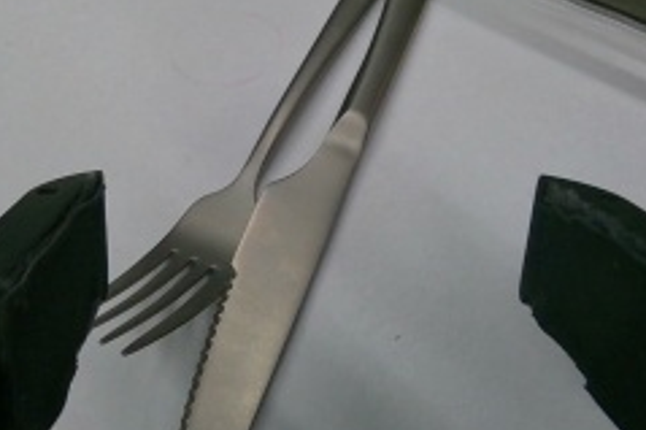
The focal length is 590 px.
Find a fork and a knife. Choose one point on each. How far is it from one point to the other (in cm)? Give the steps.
Fork: pixel (187, 263), depth ≈ 15.3 cm
Knife: pixel (279, 255), depth ≈ 15.3 cm
Gap in the image plane ≈ 2.4 cm
Depth gap = 15.3 − 15.3 = 0.0 cm
Straight-line distance = √(gap in the image plane² + depth gap²) = √(2.4² + 0.0²) = 2.4 cm
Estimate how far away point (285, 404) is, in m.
0.130
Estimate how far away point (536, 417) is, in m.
0.123
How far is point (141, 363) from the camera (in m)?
0.139
